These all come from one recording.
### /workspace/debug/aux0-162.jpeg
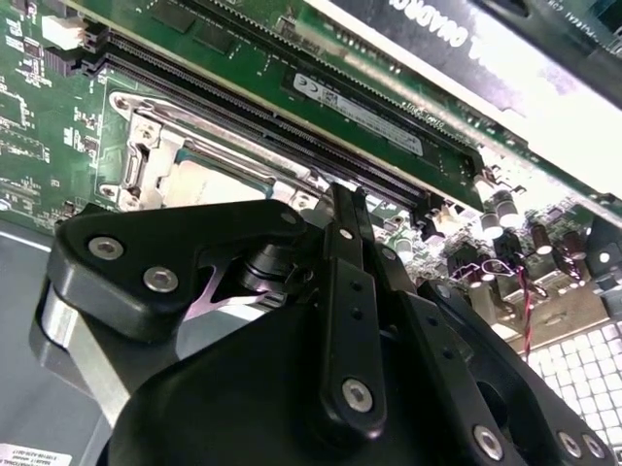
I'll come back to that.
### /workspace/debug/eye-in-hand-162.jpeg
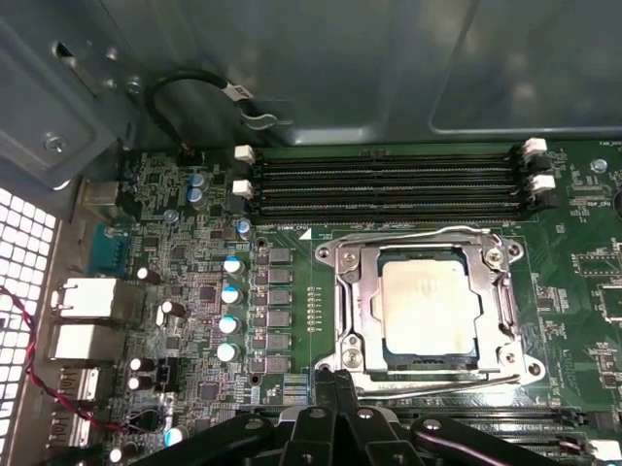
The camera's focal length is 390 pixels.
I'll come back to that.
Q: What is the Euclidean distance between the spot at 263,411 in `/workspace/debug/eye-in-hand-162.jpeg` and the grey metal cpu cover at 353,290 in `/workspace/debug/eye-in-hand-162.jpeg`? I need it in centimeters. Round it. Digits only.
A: 7
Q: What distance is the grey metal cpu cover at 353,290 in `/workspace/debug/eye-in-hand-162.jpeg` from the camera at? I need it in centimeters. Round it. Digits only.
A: 18
